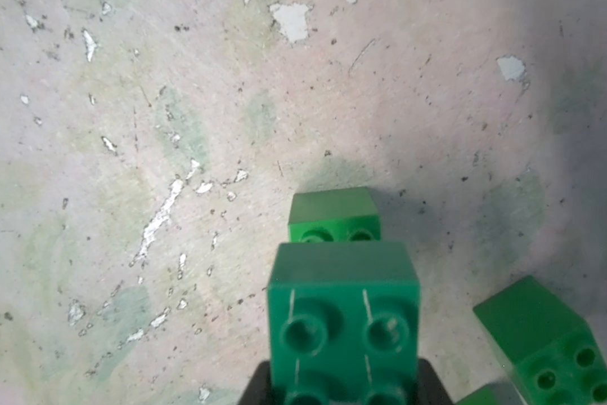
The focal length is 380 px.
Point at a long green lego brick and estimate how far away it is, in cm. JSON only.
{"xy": [540, 334], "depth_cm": 14.8}
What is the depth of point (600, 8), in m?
0.162
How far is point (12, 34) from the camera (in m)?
0.150
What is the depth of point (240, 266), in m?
0.169
